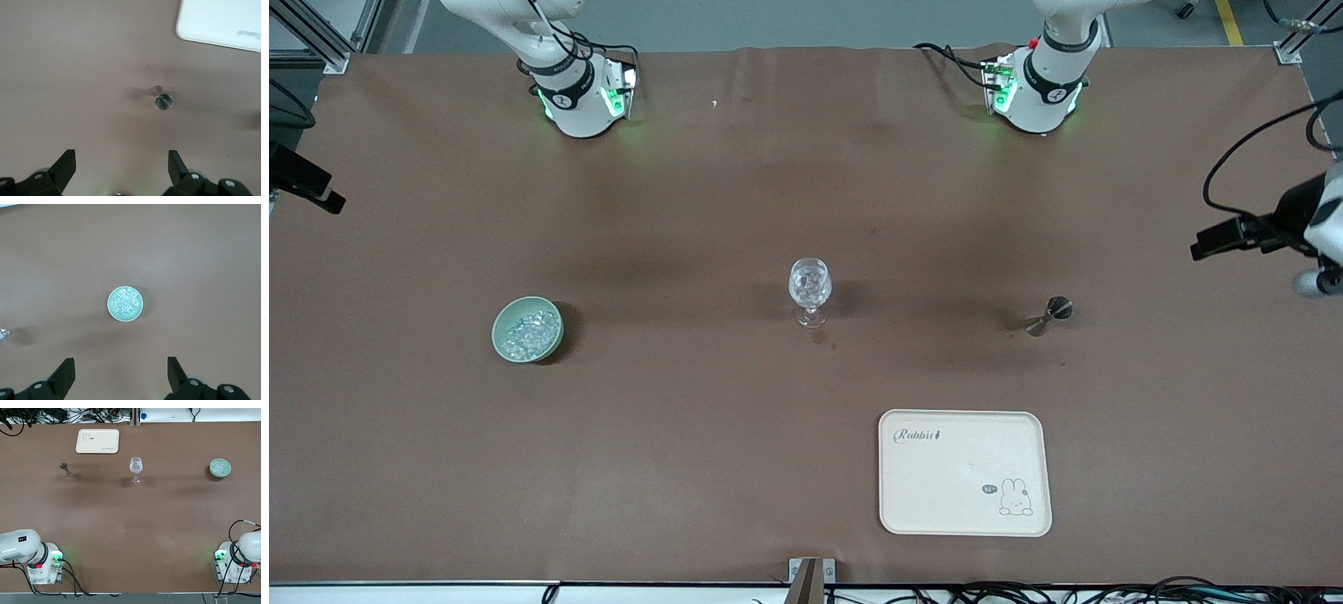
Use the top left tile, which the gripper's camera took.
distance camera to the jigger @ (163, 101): 432 millimetres
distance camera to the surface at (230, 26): 467 millimetres
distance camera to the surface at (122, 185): 648 millimetres
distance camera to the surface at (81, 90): 524 millimetres
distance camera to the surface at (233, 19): 461 millimetres
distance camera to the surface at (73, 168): 149 millimetres
